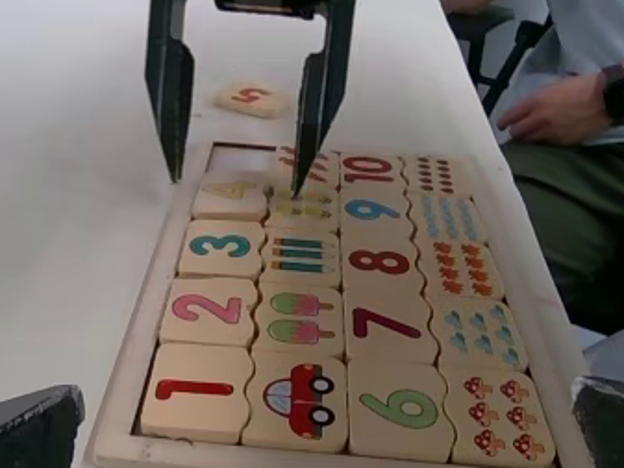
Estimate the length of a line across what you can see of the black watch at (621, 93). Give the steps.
Physical size: about 6.7 cm
Edges: (620, 65), (623, 120)
Size in the image = sqrt((623 - 620)^2 + (120 - 65)^2) = 55 px
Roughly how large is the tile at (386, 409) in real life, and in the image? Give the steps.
Physical size: about 2.7 cm
Edges: (349, 407), (445, 414)
Size in the image = sqrt((445 - 349)^2 + (414 - 407)^2) = 96 px
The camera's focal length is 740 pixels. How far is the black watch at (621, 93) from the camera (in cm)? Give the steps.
Distance from the camera = focal length * physical size / size in the image = 740 * 6.7 / 55 = 90.1 cm
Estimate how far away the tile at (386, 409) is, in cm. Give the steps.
Distance from the camera = focal length * physical size / size in the image = 740 * 2.7 / 96 = 20.8 cm
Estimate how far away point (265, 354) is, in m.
0.220
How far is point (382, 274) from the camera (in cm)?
25.6
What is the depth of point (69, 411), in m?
0.099
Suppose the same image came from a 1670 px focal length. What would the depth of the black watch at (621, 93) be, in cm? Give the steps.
Distance from the camera = focal length * physical size / size in the image = 1670 * 6.7 / 55 = 203.4 cm
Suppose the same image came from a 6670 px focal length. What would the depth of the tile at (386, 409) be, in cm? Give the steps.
Distance from the camera = focal length * physical size / size in the image = 6670 * 2.7 / 96 = 187.6 cm
